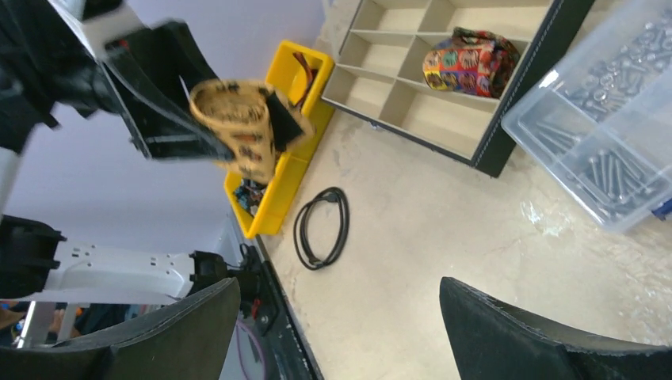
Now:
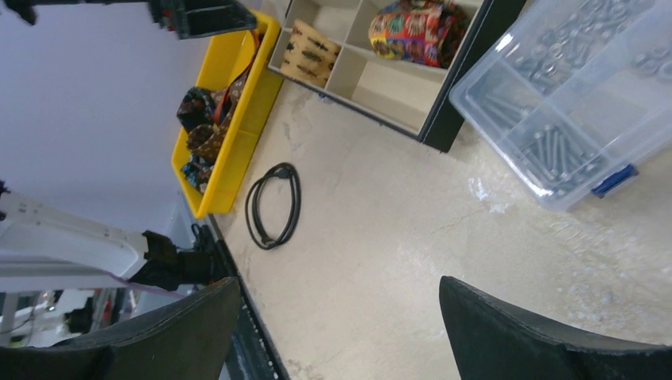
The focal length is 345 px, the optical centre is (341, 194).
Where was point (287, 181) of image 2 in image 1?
[335, 205]
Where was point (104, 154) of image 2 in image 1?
[166, 177]
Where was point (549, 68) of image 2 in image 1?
[601, 97]
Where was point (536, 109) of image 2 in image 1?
[590, 135]
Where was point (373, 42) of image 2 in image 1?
[427, 75]
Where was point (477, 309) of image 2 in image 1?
on the gripper
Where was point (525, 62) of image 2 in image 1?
[576, 92]
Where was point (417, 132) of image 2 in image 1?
[469, 157]
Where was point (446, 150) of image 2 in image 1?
[496, 175]
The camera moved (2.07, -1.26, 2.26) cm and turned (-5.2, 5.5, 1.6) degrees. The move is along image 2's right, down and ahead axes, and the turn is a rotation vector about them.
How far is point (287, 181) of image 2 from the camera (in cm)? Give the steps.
In image 1: (335, 205)
Lens distortion: small
Corrected for the turn = (335, 205) rotated by (5.2, -5.5, -1.6) degrees = (302, 174)
Disparity in x = 302 - 287 = 15 px
Pixels from centre = 302 - 341 = -39 px
Depth = (focal length * move right - pixels from centre * move ahead) / disparity = (345 * 2.07 - (-39) * 2.26) / 15 = (714.15 - (-88.14)) / 15 = 802.29 / 15 = 53.5 cm
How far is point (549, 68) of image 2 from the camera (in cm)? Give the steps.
In image 1: (601, 97)
Lens distortion: small
Corrected for the turn = (601, 97) rotated by (5.2, -5.5, -1.6) degrees = (556, 63)
Disparity in x = 556 - 549 = 7 px, too small to triangulate
Depth ~ 27.0 cm
